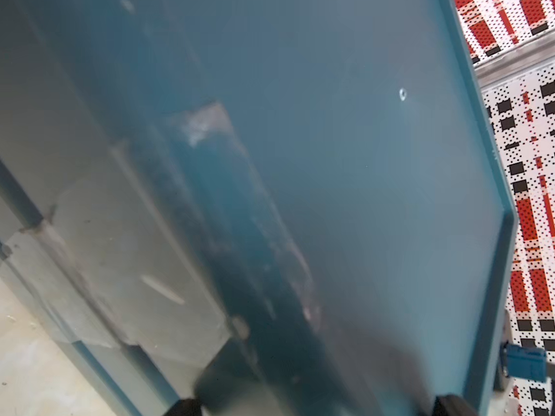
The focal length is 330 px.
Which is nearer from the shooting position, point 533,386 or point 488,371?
point 488,371

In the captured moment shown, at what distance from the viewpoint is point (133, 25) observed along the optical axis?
2.07 inches

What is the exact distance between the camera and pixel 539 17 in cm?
49.9

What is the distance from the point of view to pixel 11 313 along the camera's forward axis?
0.680ft

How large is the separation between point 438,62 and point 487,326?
0.386 ft

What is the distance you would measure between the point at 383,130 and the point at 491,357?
0.318ft

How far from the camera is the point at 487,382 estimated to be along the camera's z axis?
0.115 m

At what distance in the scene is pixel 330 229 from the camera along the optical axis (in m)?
0.076

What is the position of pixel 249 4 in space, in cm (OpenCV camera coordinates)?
(-0.5, -3.8, 6.9)

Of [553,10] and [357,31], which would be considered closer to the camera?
[357,31]

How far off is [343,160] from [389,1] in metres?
0.078

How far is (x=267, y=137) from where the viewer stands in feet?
0.220

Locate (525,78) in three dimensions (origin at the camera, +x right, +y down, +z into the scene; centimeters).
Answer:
(45.1, -22.0, 56.4)

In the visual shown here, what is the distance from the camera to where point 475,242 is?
0.152 m

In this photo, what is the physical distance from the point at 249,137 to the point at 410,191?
70mm

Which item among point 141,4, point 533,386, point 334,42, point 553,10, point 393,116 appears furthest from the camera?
point 533,386

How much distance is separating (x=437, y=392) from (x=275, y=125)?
9.7cm

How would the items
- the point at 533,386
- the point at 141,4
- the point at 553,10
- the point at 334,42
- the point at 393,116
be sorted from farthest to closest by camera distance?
the point at 533,386 > the point at 553,10 > the point at 393,116 > the point at 334,42 > the point at 141,4

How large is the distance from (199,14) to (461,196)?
13.8cm

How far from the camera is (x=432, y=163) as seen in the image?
13.1cm

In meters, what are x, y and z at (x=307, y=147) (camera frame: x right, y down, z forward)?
(0.007, -0.013, 0.075)

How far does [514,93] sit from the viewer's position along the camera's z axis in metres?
0.577

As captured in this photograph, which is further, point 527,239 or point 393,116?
point 527,239
